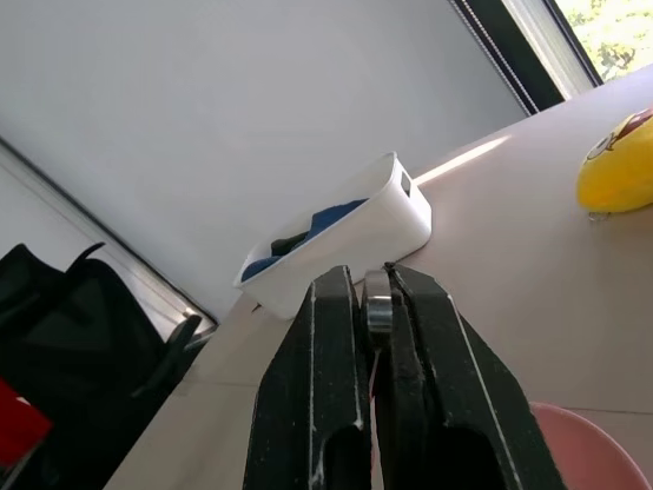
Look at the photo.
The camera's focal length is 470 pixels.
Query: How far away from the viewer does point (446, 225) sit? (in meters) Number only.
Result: 0.523
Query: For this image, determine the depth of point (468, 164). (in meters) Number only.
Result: 0.614
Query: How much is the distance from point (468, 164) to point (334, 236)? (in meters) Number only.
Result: 0.220
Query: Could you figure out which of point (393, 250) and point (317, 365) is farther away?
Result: point (393, 250)
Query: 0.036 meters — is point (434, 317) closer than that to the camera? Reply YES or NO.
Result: NO.
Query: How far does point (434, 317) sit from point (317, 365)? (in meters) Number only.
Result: 0.020
